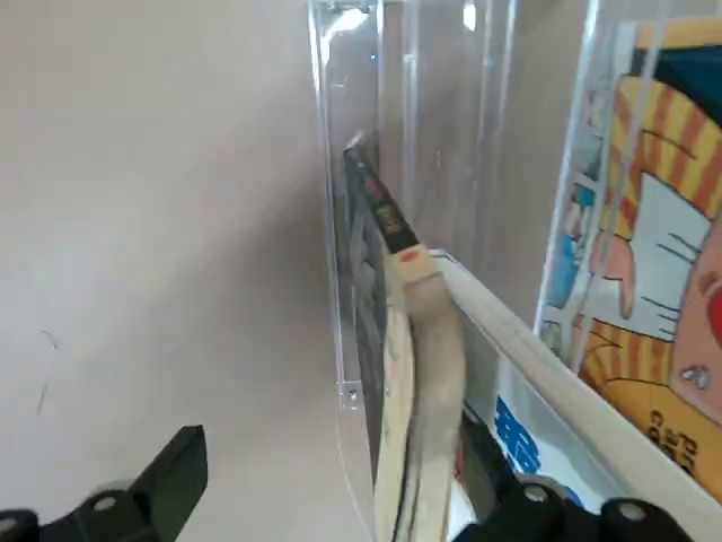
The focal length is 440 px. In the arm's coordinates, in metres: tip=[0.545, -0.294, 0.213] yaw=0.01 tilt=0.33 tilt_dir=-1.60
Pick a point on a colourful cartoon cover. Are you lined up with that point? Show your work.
Colourful cartoon cover: at (645, 299)
Going straight down, the gripper lands at: (352, 263)
Error right in the image ≈ 0.092 m
Error up in the image ≈ 0.054 m (as if seen from straight overhead; perspective puts the point's pixel below the landing spot)
Image right, in the arm's axes = (cos(yaw), sin(yaw)) = (cos(0.01), sin(0.01)) = (1.000, 0.010)
Image up, in the arm's axes = (-sin(yaw), cos(yaw)) = (-0.010, 1.000)
Move = error right * image right + error up * image up = 0.092 * (1.000, 0.010) + 0.054 * (-0.010, 1.000) = (0.091, 0.055) m
New position = tip + move = (0.545, -0.294) + (0.091, 0.055) = (0.636, -0.239) m
Length of the move = sqrt(0.091^2 + 0.055^2) = 0.106 m
Lined up (within 0.02 m)? 0.106 >= 0.02, so no
